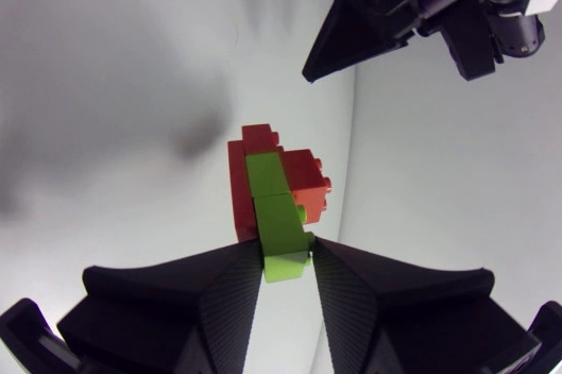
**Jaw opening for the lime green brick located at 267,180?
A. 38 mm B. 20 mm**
B

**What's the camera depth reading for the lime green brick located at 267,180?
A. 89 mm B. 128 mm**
B

